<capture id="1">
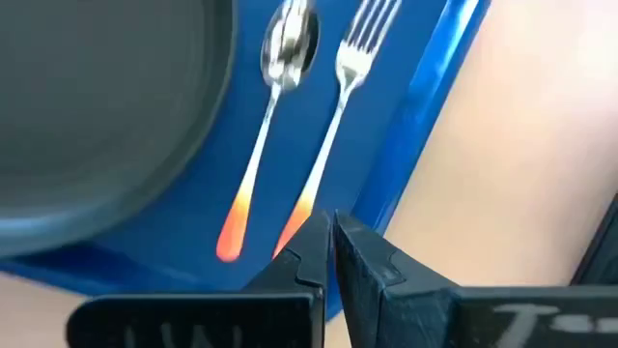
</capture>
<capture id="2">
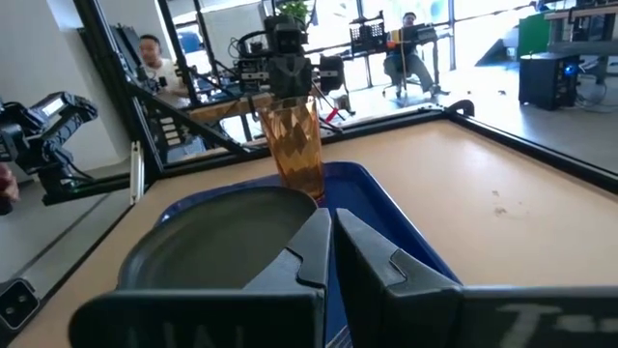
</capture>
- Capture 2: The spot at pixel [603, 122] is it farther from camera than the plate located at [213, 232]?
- yep
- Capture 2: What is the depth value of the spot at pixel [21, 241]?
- Somewhere near 254 cm.
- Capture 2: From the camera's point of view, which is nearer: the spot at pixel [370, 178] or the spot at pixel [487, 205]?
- The spot at pixel [487, 205] is closer.
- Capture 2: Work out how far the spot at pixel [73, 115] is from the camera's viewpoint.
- Maybe 80 cm.
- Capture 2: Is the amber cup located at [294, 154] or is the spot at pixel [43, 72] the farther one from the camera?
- The spot at pixel [43, 72] is further away.
